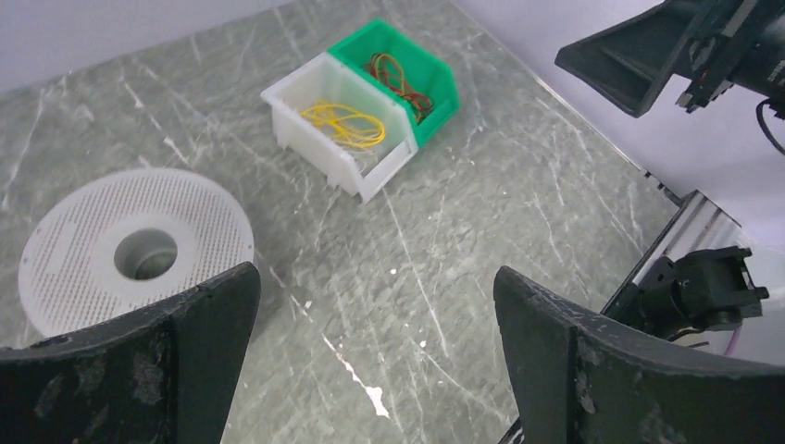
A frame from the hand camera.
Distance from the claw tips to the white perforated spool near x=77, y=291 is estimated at 0.34 m.
